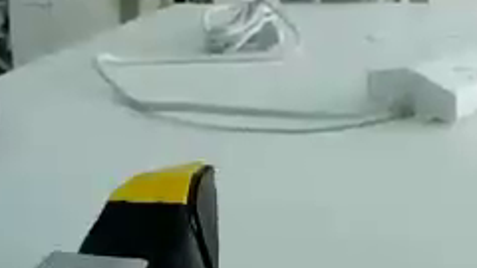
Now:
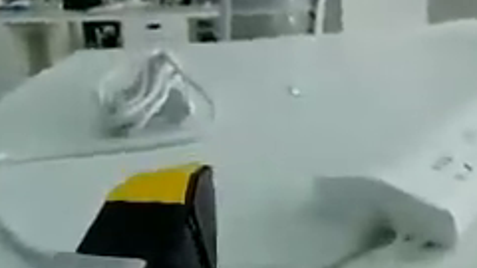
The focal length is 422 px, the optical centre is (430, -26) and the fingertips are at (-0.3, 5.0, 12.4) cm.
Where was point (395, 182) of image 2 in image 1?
[422, 71]
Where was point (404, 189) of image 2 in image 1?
[427, 76]
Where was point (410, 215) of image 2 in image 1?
[427, 96]
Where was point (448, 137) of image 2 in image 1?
[475, 58]
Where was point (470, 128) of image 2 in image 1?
out of view
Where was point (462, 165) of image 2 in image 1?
[475, 72]
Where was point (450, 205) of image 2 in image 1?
[456, 91]
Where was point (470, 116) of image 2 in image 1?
out of view
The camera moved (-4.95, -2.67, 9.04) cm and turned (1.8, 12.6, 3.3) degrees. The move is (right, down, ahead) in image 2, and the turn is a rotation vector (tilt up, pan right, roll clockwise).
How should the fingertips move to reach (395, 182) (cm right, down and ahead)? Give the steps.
Match in image 1: (422, 71)
Lens distortion: too large to triangulate
Depth ≈ 20.4 cm
Right of the camera ≈ -1.9 cm
Down from the camera ≈ 11.0 cm
Offset = (right, down, depth) − fingertips = (-1.9, 11.0, 20.4) − (-0.3, 5.0, 12.4) = (-1.6, 6.0, 8.0) cm
Between the fingers? no
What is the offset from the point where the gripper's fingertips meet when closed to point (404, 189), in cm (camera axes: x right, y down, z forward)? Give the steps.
Match in image 1: (427, 76)
Lens distortion: too large to triangulate
Depth ≈ 19.9 cm
Right of the camera ≈ -1.4 cm
Down from the camera ≈ 11.2 cm
Offset = (right, down, depth) − fingertips = (-1.4, 11.2, 19.9) − (-0.3, 5.0, 12.4) = (-1.1, 6.2, 7.5) cm
Between the fingers? no
